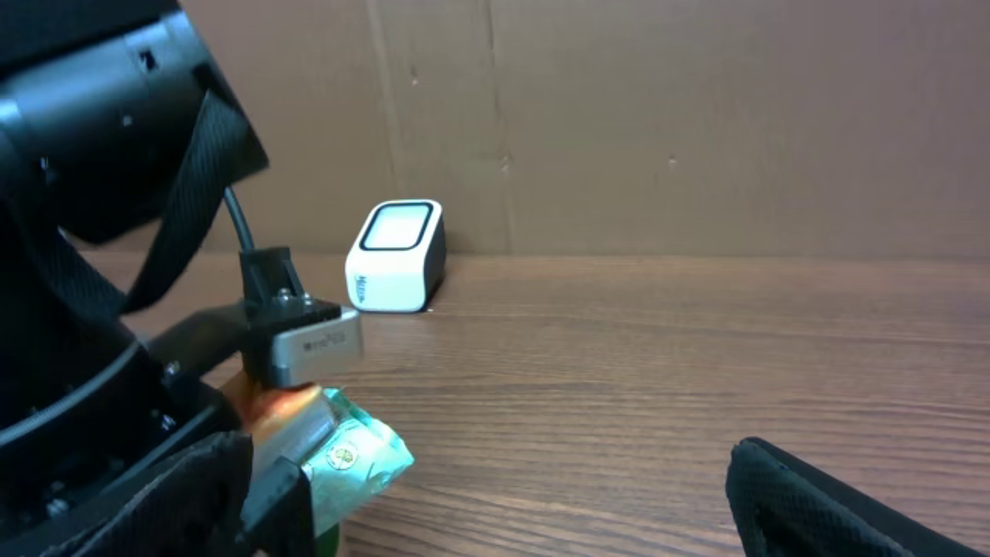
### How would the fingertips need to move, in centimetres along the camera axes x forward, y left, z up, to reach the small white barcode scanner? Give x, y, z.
(42.7, 9.7, 5.4)

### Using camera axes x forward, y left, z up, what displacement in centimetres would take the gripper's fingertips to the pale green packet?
(11.7, 5.4, -4.2)

